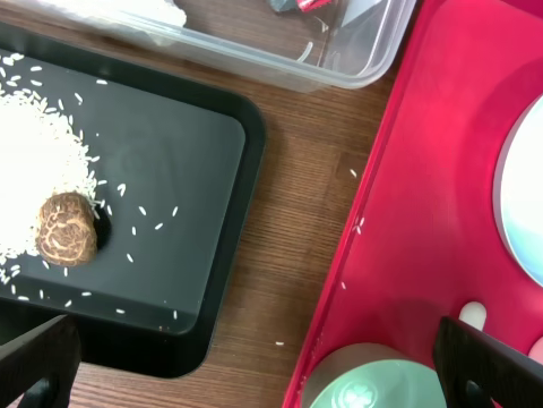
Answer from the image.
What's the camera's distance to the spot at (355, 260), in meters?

0.283 meters or so.

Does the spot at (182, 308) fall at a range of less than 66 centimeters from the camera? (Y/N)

Y

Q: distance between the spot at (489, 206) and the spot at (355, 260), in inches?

It comes to 4.5 inches.

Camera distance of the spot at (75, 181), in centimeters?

About 24.5 centimeters.

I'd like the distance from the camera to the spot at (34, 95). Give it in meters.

Roughly 0.234 meters from the viewpoint.

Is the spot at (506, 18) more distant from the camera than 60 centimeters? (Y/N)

N

